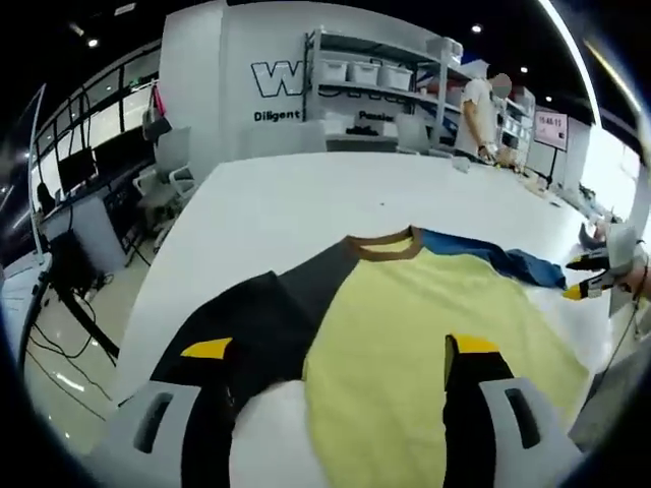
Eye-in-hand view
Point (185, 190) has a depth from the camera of 1487 millimeters.
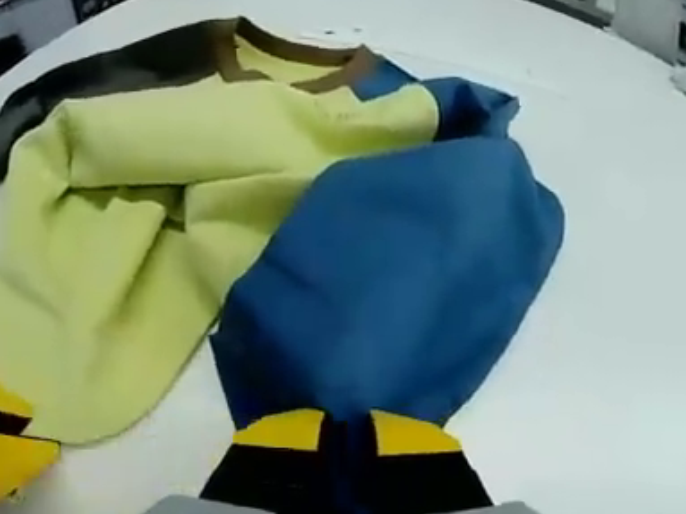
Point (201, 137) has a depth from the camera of 160 millimeters.
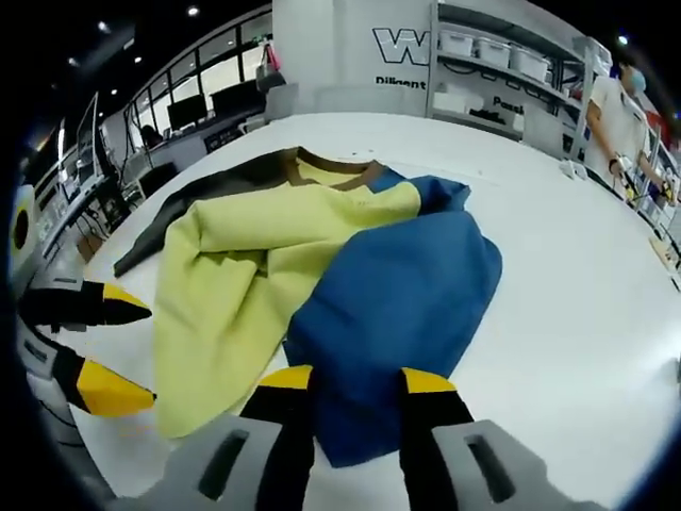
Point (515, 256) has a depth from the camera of 191 millimeters.
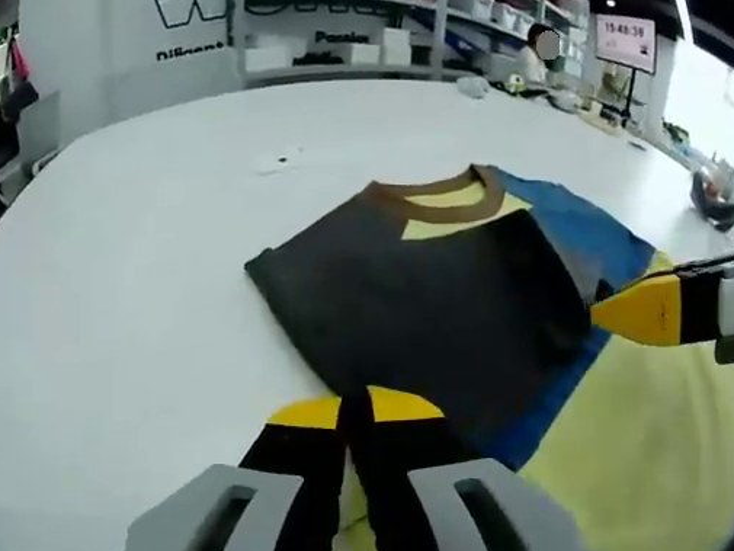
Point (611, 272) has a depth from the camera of 194 millimeters.
